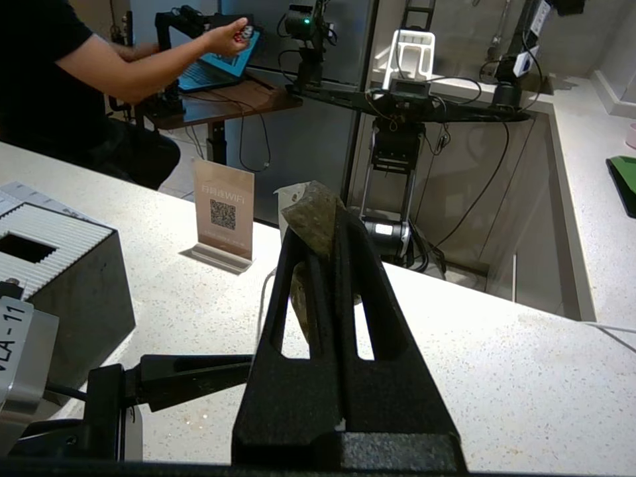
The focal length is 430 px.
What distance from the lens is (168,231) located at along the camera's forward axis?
2.332ft

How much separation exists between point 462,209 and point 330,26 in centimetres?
90.5

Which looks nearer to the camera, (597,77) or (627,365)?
(627,365)

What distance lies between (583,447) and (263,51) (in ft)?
5.198

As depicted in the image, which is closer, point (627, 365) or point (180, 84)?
point (627, 365)

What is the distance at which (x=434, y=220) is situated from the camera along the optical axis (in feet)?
6.239

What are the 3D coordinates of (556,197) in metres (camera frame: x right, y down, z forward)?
(0.614, -0.105, 1.138)

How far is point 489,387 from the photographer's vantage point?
0.512 meters

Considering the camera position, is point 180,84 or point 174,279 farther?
point 180,84

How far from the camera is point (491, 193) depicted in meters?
1.767

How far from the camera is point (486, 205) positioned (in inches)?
70.92

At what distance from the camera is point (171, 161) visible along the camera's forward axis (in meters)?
1.579

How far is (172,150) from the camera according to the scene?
1587 mm

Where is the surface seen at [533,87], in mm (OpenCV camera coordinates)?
(847, -596, 1733)

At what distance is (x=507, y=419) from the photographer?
1.567 feet

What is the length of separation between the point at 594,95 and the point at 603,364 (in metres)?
1.434

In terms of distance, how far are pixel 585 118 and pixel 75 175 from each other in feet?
4.914
